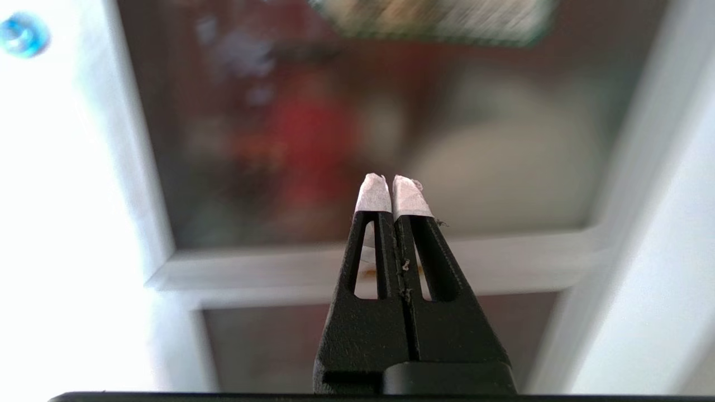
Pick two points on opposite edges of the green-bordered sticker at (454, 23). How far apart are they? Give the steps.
Real size ≈ 22.0 cm
Opposite edges: (332, 23), (549, 23)
Size in the image = 549 − 332 = 217 px
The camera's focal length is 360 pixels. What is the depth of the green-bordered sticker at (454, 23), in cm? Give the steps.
Distance = focal length × real size ÷ size in the image = 360 × 22.0 ÷ 217 = 36.5 cm
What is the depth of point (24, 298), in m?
0.72
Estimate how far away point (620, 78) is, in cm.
39.3
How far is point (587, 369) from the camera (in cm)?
60.5
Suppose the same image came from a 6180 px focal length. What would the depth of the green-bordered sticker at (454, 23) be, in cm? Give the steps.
Distance = focal length × real size ÷ size in the image = 6180 × 22.0 ÷ 217 = 626.5 cm
